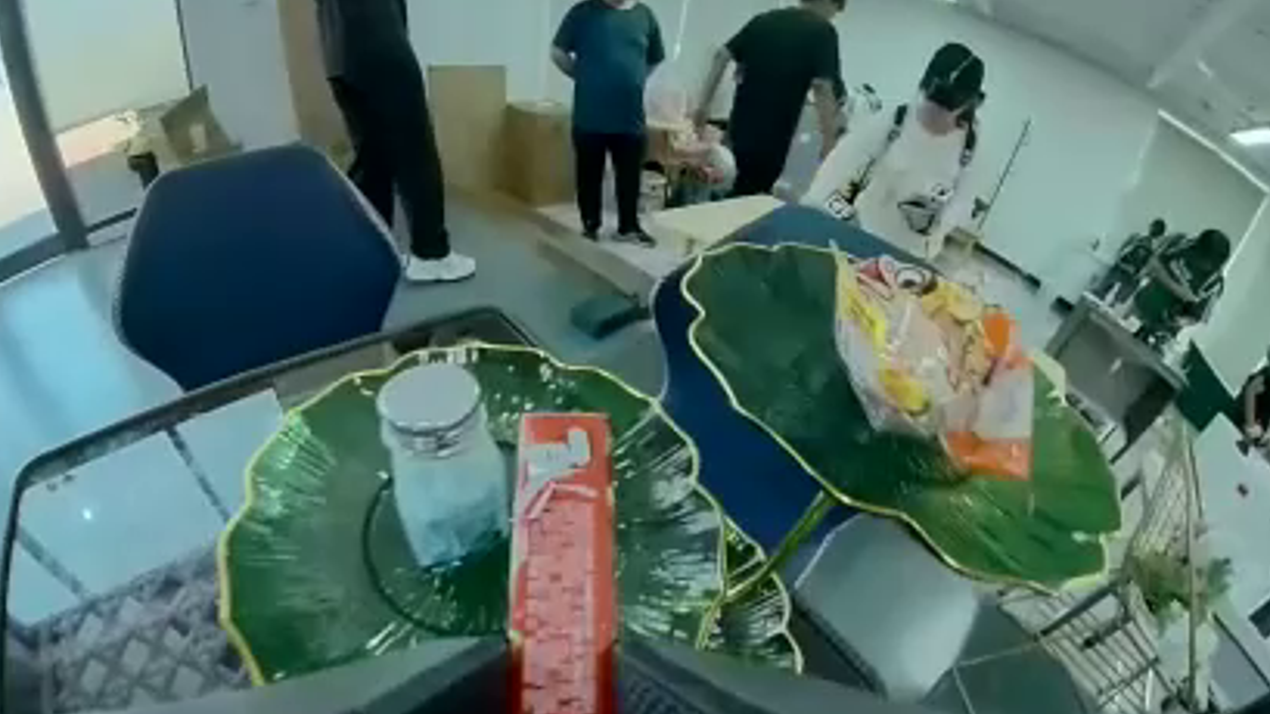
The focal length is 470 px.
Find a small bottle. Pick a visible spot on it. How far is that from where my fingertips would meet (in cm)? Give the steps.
Where the fingertips would meet: pixel (540, 640), depth ≈ 10.7 cm
Small bottle: pixel (454, 495), depth ≈ 15.7 cm
Forward = object depth - fingertip depth = 15.7 - 10.7 = 5.0 cm
Right of the fingertips ≈ -3.2 cm
Down from the fingertips ≈ -2.7 cm
Total distance = √(forward² + right² + down²) = √(5.0² + (-3.2)² + (-2.7)²) = 6.5 cm
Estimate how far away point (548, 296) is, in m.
2.059
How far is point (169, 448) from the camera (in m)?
0.401
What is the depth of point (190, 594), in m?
0.307
